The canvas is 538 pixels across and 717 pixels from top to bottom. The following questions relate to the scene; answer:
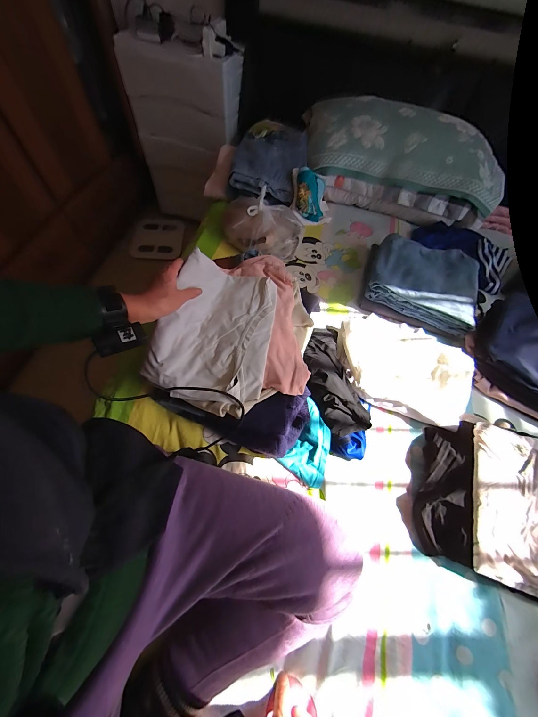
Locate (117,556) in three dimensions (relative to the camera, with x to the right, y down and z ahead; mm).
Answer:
(-171, 224, 298)

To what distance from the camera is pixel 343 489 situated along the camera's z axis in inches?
20.88

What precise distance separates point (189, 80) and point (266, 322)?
1.205 metres

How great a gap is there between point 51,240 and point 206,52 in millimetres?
1027

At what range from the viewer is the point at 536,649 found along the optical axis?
0.432m

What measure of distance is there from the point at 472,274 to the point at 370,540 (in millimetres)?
783

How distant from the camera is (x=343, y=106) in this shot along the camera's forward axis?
0.955 m

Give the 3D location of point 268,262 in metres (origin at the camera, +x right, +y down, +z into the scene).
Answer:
(-0.001, -0.220, 0.605)

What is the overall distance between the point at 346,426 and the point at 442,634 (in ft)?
1.181

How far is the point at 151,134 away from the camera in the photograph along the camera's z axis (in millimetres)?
1279

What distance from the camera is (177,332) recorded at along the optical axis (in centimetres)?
52.0

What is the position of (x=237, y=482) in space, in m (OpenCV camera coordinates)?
(-0.053, 0.209, 0.444)

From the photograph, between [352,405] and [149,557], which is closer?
[149,557]

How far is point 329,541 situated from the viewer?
14.96 inches

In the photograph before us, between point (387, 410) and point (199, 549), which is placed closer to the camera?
point (199, 549)

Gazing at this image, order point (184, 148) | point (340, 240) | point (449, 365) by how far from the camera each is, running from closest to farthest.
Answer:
point (449, 365) → point (340, 240) → point (184, 148)

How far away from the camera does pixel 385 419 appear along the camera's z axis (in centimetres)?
61.8

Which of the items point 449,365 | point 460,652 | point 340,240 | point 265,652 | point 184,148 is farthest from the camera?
point 184,148

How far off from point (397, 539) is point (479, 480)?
0.191m

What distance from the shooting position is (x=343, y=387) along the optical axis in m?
0.582

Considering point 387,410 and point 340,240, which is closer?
point 387,410

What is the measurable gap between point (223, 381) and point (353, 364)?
310 mm

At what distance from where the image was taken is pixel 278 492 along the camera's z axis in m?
0.436
